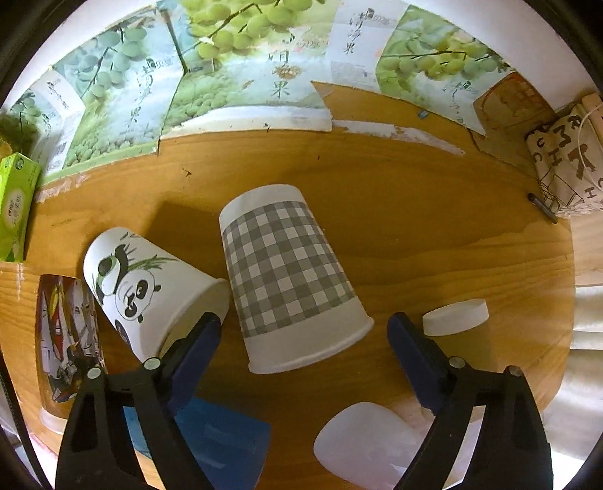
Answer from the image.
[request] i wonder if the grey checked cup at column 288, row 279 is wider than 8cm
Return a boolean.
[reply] false
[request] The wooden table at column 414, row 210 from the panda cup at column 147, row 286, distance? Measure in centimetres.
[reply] That's roughly 19.1cm.
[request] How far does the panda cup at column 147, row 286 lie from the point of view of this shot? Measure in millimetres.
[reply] About 90mm from the camera.
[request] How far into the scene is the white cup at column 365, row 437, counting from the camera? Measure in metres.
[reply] I'd estimate 0.103m.
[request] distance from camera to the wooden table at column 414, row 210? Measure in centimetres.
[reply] The depth is 17.4cm.
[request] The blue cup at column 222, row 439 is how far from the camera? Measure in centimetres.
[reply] 9.3cm, roughly.
